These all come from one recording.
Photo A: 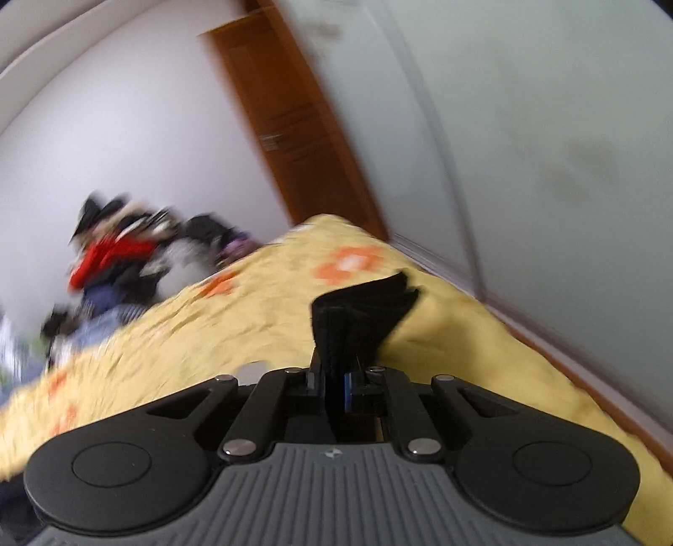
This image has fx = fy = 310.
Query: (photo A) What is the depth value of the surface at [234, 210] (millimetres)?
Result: 2429mm
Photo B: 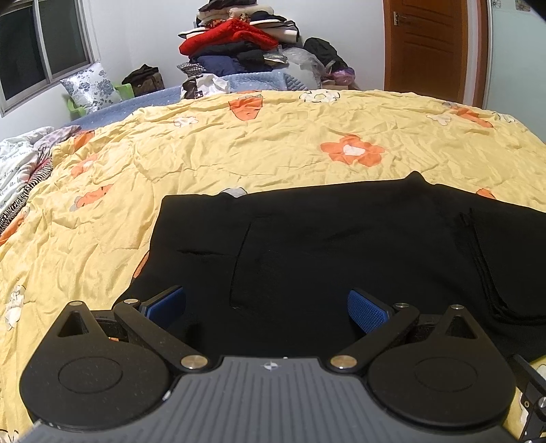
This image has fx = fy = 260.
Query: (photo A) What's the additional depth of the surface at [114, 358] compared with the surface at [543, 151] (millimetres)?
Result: 136mm
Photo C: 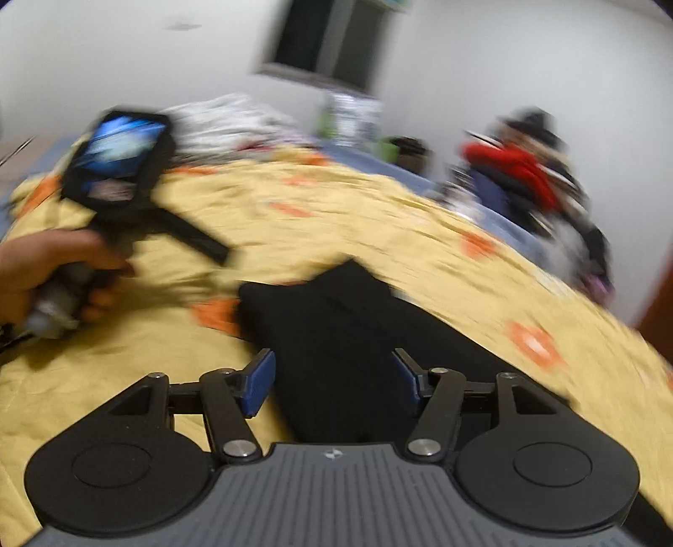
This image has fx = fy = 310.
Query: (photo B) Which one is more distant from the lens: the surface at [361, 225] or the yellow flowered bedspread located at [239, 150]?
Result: the yellow flowered bedspread located at [239, 150]
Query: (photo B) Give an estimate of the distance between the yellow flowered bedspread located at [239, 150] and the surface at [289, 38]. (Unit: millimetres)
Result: 1855mm
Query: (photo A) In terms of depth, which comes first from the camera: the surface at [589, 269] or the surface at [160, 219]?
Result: the surface at [589, 269]
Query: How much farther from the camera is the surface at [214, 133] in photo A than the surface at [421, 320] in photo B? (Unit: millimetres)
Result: 2136mm
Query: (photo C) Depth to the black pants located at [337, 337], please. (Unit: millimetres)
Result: 249mm
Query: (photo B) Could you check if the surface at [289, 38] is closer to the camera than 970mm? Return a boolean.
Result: false
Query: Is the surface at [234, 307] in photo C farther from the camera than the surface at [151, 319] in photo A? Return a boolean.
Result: false
